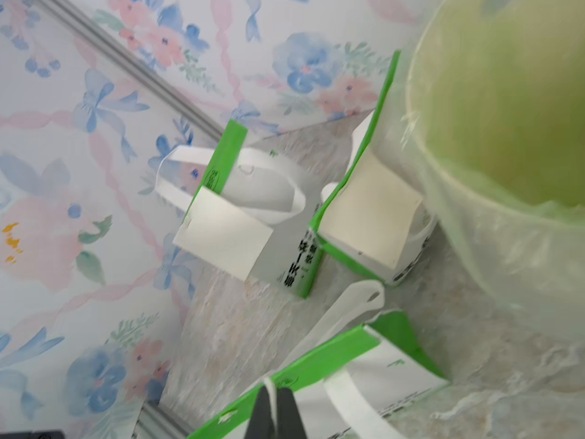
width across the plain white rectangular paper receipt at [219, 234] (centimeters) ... 12
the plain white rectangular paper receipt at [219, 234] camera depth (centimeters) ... 47
